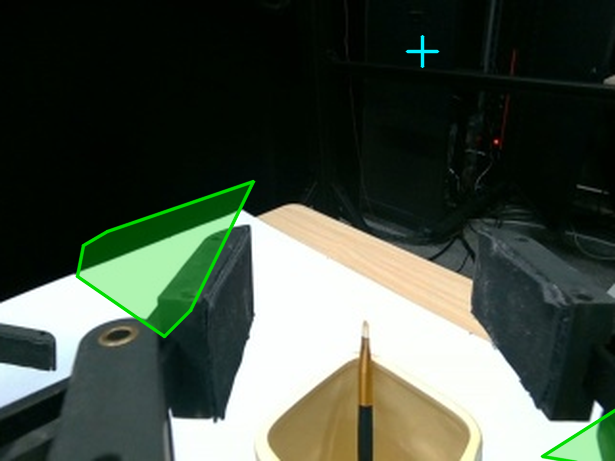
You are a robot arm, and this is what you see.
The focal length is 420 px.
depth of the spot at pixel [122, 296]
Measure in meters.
0.49
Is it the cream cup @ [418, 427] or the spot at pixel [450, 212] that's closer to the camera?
cream cup @ [418, 427]
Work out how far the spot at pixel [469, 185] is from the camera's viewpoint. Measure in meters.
1.81
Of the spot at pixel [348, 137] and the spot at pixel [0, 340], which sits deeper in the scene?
spot at pixel [348, 137]
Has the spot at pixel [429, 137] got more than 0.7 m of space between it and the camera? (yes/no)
Yes
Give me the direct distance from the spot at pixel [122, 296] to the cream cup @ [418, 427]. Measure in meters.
0.38
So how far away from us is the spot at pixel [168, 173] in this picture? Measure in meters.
1.36
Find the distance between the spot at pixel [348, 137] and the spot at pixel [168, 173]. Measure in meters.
0.67
